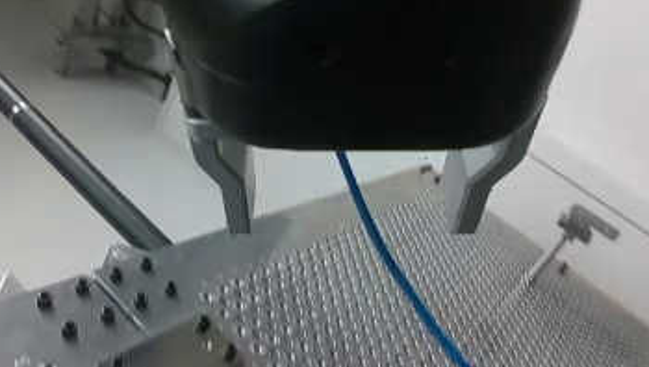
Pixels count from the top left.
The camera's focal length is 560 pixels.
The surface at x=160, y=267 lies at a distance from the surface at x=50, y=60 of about 2017 mm.
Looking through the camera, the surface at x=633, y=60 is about 1335 mm away.
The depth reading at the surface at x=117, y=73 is 2332 mm.
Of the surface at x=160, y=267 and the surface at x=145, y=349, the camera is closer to the surface at x=145, y=349.
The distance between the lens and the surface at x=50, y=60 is 2168 mm.
